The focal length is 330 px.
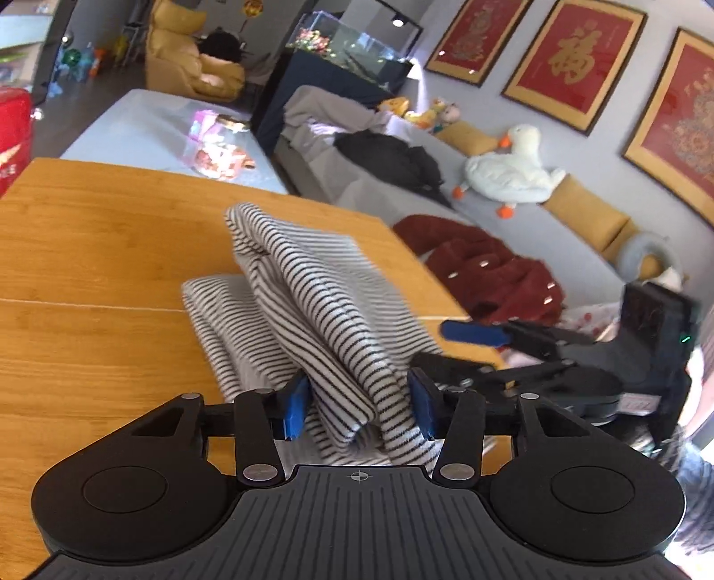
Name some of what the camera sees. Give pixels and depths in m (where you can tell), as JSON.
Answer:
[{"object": "red garment", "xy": [490, 268], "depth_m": 0.884}, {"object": "grey sofa", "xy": [402, 192], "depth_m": 1.373}, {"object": "black-and-white striped garment", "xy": [313, 303]}, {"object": "wooden table", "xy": [89, 268], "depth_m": 0.200}, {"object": "white plush duck", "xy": [513, 170], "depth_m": 1.464}]

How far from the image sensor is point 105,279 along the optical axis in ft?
0.66

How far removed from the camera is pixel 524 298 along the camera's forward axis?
2.467ft

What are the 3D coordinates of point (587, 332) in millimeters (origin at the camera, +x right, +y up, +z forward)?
(651, -103, 783)

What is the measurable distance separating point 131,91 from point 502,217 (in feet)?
5.95

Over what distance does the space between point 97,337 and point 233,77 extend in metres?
2.51

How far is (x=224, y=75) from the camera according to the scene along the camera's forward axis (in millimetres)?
1883

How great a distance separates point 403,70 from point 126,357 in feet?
9.76

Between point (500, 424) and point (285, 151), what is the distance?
2.33 meters

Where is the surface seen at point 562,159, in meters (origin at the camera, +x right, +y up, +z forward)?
(1.084, 0.722, 1.432)

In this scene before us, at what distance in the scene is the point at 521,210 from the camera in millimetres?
1412

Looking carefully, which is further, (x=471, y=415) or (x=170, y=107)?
(x=170, y=107)

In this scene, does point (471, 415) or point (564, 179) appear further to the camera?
point (564, 179)

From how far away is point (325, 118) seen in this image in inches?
81.90

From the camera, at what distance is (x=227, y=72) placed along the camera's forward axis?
74.76 inches

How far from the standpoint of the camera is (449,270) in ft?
2.90

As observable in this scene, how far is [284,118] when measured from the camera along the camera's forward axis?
1.99 metres

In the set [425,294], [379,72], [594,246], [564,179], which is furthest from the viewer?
[379,72]
